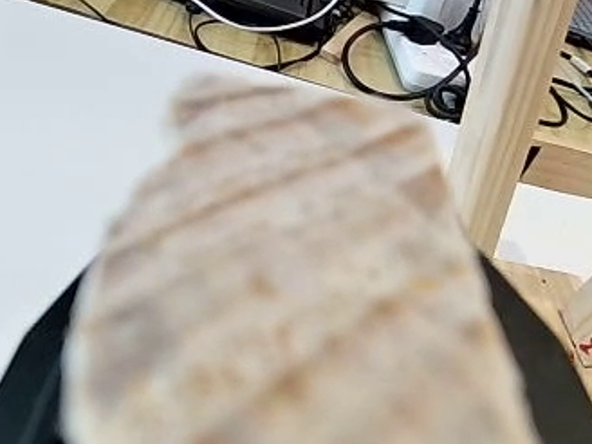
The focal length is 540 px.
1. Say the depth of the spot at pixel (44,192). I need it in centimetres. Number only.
31.7
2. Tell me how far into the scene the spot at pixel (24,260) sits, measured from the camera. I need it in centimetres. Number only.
28.5
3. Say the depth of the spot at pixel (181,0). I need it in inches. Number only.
20.5
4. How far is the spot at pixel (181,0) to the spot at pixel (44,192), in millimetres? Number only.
288
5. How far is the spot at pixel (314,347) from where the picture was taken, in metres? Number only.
0.066
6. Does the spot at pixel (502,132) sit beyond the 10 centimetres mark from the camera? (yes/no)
Yes.
